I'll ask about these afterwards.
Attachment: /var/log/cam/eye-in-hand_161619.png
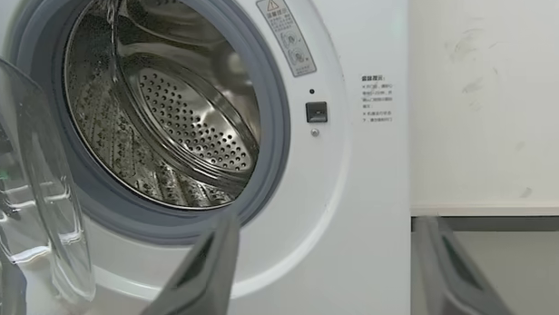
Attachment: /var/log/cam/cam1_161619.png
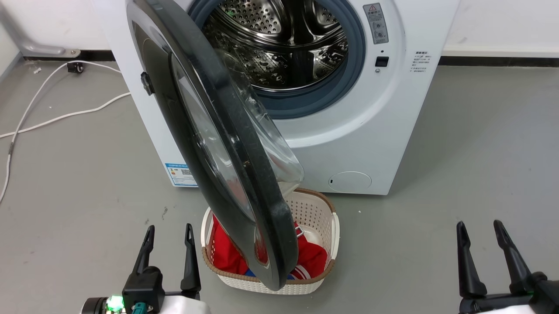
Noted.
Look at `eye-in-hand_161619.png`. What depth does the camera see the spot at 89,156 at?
0.646 m
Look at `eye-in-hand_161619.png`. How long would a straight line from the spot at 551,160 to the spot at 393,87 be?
0.758 m
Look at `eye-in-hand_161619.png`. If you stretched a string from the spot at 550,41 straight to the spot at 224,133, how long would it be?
0.694 m
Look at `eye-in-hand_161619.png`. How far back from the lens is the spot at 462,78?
0.980 m
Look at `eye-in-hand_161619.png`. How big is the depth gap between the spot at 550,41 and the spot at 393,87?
0.475 m
